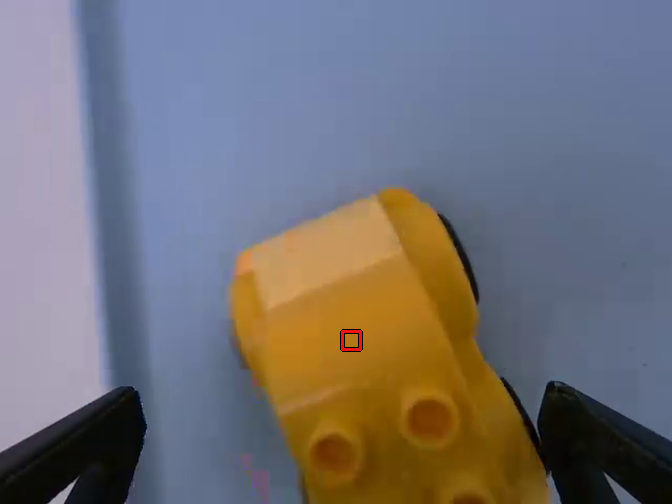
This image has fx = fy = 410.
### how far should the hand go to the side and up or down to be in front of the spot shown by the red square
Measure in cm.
0.2 centimetres to the right / 2.3 centimetres up

